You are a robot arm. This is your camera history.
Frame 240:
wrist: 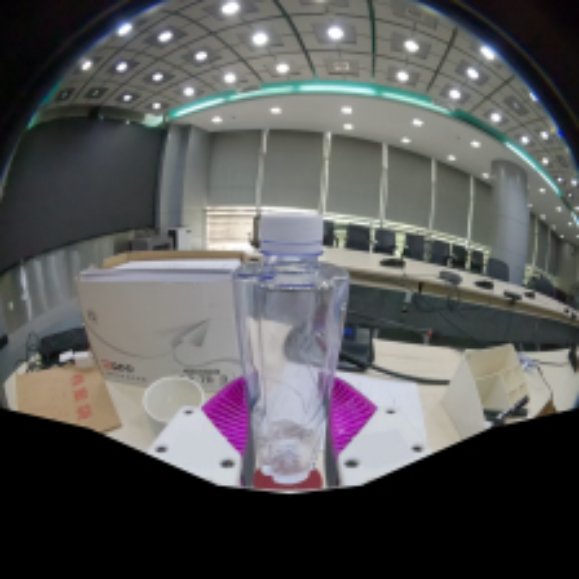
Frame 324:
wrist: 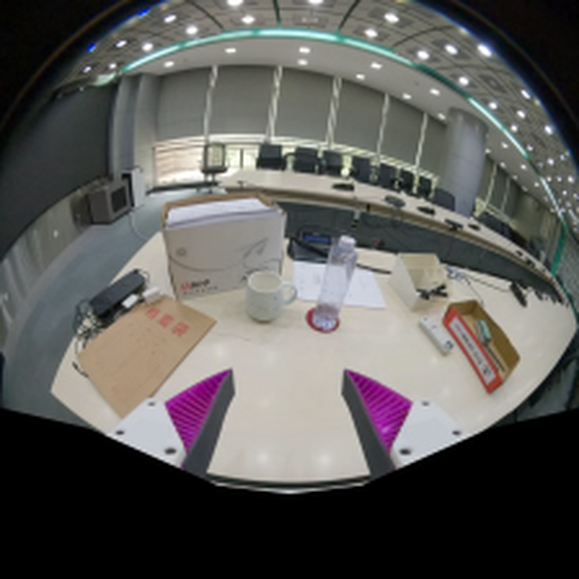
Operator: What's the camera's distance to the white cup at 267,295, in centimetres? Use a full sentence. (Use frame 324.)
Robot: The estimated depth of the white cup at 267,295 from the camera is 50.0 centimeters.
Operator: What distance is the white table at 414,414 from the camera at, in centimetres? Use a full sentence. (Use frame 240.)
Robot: The distance from the camera to the white table at 414,414 comes out to 31.9 centimeters.
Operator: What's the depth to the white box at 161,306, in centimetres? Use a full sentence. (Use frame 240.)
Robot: In camera coordinates, the white box at 161,306 has a depth of 28.5 centimeters.
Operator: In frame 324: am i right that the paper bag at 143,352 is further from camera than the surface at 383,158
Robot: No.
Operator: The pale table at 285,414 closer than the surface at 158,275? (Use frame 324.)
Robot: Yes.
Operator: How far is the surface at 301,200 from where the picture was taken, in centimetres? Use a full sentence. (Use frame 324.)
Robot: Seen from the camera, the surface at 301,200 lies at a depth of 178.7 centimeters.
